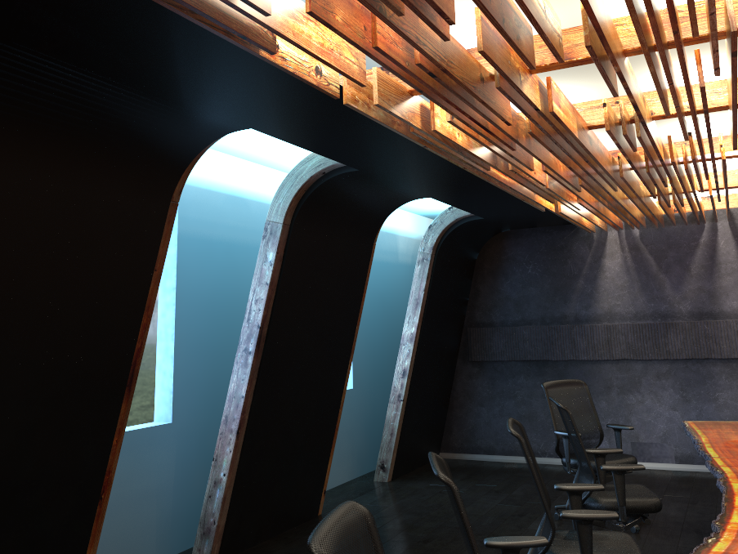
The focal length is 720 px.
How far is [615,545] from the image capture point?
4.25 metres

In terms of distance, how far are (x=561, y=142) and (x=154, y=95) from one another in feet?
8.65

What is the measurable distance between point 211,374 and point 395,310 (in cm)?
421

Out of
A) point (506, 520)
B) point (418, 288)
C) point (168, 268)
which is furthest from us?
point (418, 288)

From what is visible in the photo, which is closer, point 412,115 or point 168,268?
point 412,115

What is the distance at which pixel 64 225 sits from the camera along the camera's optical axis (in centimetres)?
401

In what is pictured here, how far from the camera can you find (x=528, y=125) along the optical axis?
4.26 m

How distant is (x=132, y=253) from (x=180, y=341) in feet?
7.03

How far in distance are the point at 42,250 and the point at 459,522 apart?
101 inches

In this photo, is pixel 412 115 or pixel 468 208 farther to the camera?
pixel 468 208

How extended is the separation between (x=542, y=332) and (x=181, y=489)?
17.3 ft

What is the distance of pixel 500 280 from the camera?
400 inches

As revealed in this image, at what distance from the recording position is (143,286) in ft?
15.3

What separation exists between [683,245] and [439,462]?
6.80 m

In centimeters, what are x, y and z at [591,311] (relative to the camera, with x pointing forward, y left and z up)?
(961, -292, -44)

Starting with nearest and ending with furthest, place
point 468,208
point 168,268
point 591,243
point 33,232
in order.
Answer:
point 33,232
point 168,268
point 468,208
point 591,243

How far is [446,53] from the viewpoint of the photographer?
3145 mm

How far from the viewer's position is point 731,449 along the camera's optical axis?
565 centimetres

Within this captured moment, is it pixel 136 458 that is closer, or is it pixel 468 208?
pixel 136 458

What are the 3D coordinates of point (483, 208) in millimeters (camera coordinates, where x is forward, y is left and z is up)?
(7942, -1270, 755)

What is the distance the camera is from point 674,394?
9.15 m

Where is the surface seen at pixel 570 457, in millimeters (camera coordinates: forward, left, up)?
(6804, -1807, -1598)

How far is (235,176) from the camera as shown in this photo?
7336 millimetres
